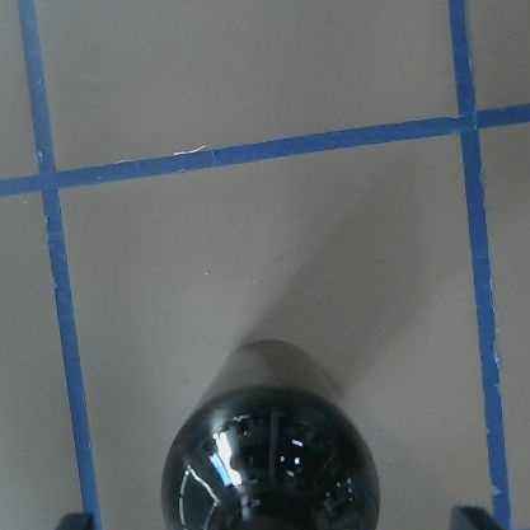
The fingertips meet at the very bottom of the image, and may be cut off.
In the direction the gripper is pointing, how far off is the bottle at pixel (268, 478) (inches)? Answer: About 0.6 inches
